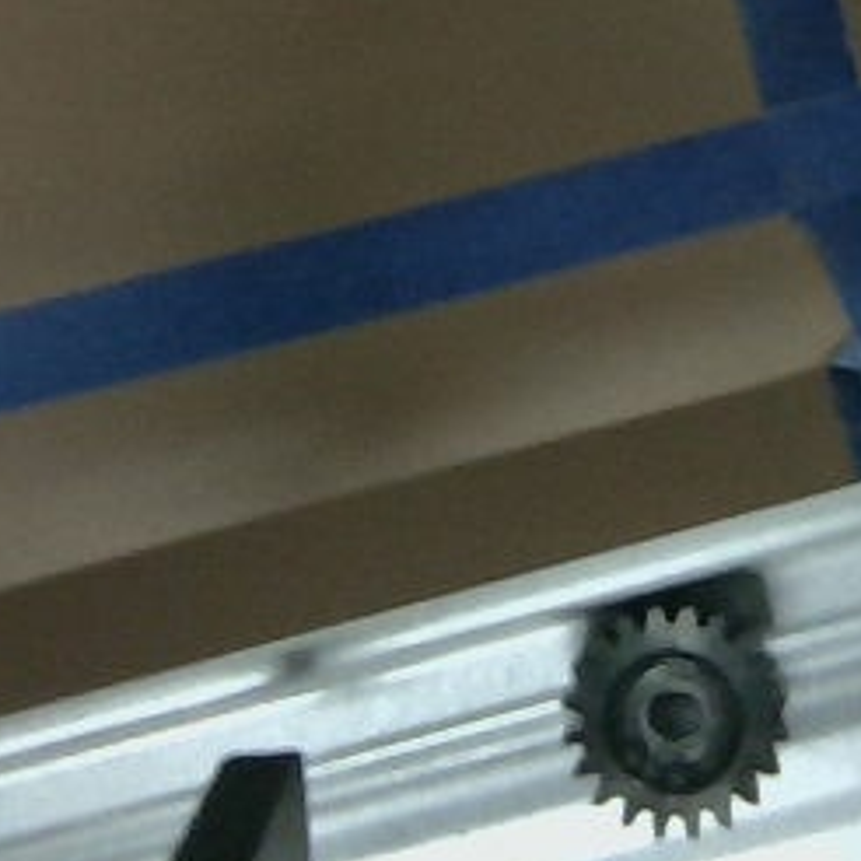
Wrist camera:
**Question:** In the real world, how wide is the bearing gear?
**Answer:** ~20 millimetres

